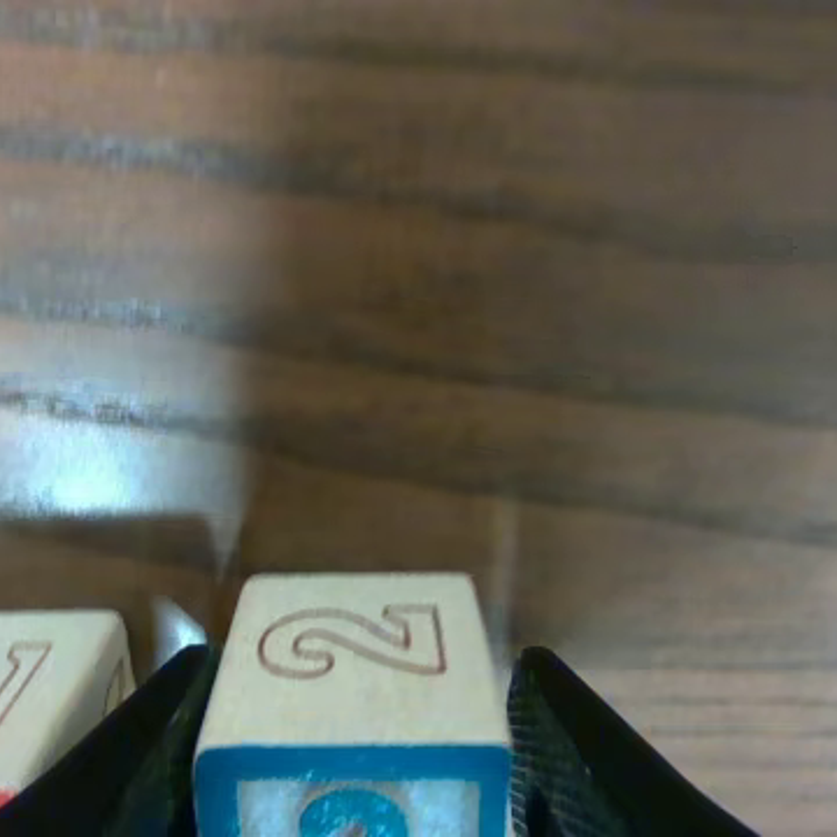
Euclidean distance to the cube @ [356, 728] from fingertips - 2 cm
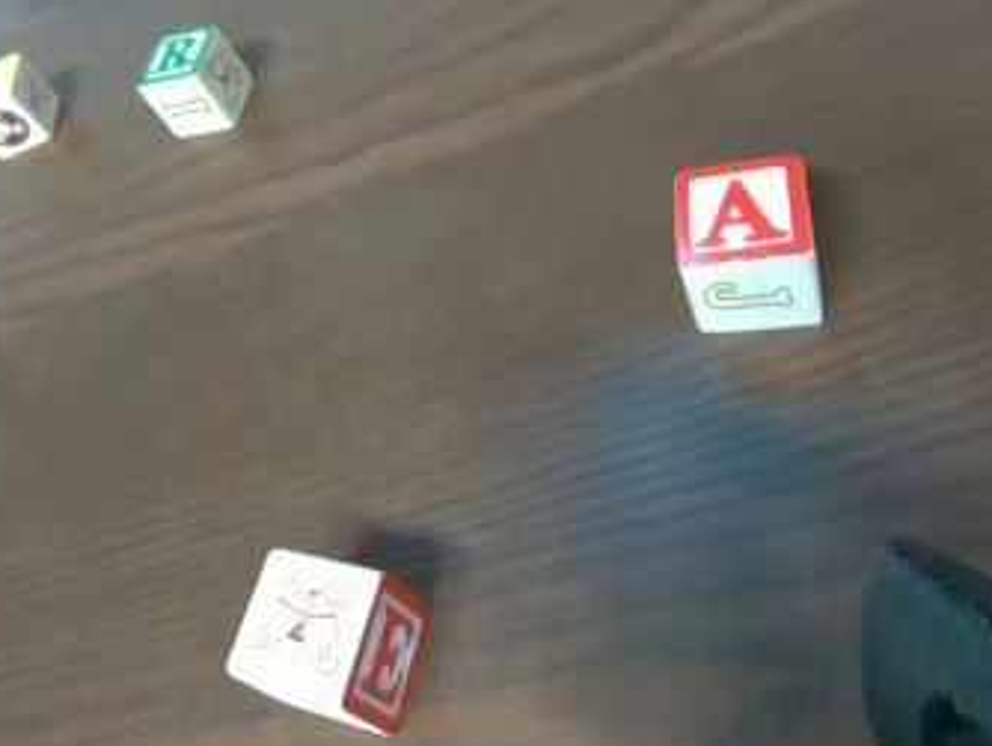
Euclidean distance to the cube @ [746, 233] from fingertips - 16 cm
